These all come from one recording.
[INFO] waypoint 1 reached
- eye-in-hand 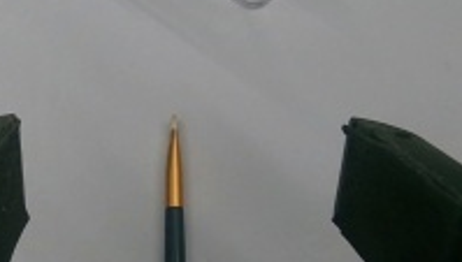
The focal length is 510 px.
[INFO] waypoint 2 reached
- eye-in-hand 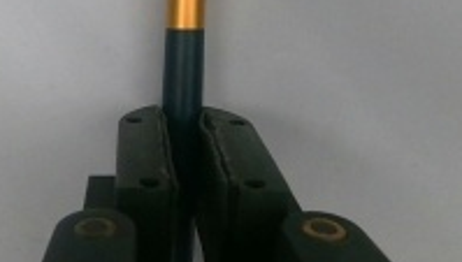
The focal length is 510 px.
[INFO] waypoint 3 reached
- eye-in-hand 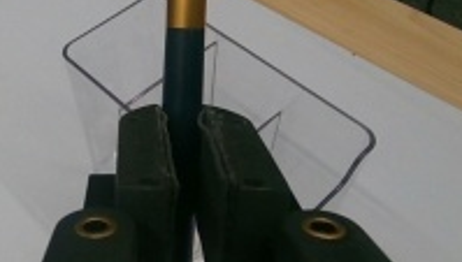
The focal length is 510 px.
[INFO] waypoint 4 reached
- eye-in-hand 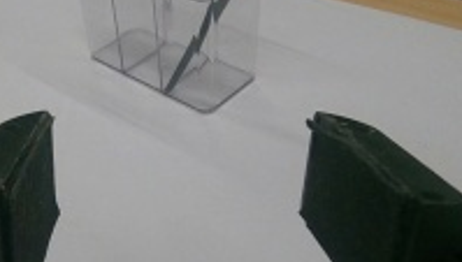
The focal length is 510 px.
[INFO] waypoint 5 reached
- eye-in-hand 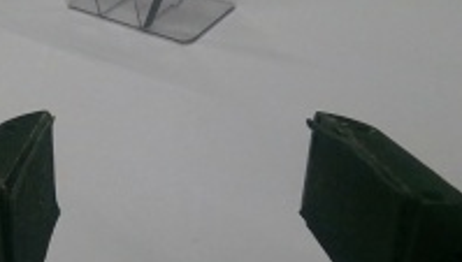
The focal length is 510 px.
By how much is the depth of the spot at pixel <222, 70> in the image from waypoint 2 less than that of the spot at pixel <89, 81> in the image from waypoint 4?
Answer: 27.2 centimetres
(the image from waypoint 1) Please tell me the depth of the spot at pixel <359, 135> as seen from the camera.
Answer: around 10.0 centimetres
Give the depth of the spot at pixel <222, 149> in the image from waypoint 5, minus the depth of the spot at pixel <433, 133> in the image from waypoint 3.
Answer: -7.8 centimetres
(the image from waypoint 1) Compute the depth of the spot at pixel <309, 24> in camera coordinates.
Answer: around 26.3 centimetres
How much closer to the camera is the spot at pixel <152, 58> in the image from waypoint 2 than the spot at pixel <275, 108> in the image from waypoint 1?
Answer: 13.0 centimetres
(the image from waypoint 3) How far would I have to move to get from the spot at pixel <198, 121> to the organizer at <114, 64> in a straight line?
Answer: around 14.4 centimetres
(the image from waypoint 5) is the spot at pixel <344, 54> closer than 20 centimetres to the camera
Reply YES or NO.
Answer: NO
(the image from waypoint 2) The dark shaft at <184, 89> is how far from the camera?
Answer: around 8.9 centimetres
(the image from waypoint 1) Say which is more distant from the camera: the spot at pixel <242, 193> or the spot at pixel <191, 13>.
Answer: the spot at pixel <191, 13>
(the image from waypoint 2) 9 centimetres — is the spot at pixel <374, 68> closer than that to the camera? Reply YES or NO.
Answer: NO
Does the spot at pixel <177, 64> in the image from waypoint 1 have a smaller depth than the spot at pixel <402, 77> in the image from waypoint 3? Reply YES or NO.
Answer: YES
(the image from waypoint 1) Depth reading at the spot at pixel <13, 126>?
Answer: around 9.0 centimetres
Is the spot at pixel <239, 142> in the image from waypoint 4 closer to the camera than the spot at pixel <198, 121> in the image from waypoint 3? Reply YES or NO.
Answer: NO
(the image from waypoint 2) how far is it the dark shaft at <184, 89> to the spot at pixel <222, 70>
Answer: around 2.3 centimetres
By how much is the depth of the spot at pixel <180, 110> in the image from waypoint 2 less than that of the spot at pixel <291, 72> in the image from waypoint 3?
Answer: 27.7 centimetres
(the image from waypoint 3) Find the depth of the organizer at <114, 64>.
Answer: around 24.6 centimetres
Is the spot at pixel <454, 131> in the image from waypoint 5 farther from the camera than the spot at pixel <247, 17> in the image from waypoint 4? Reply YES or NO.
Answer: NO
